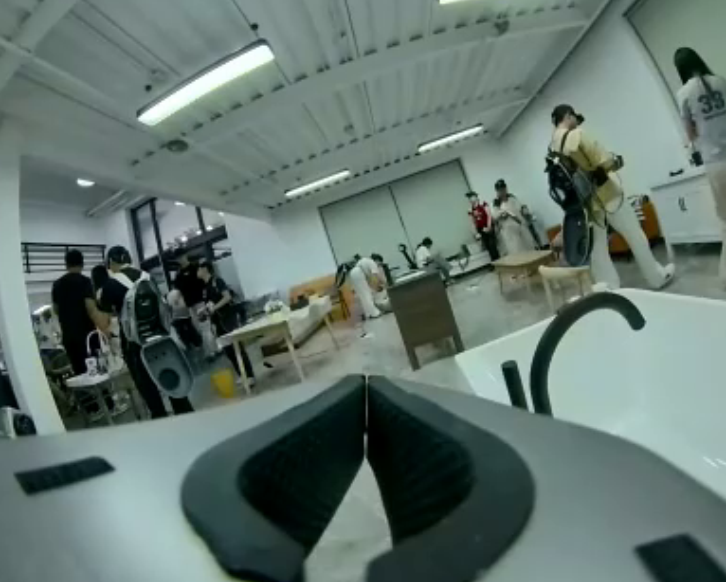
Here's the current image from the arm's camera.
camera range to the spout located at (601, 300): 0.31 m
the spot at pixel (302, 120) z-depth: 3.10 m
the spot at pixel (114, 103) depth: 1.63 m
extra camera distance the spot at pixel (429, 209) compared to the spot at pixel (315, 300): 1.22 m
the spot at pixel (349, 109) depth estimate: 3.15 m
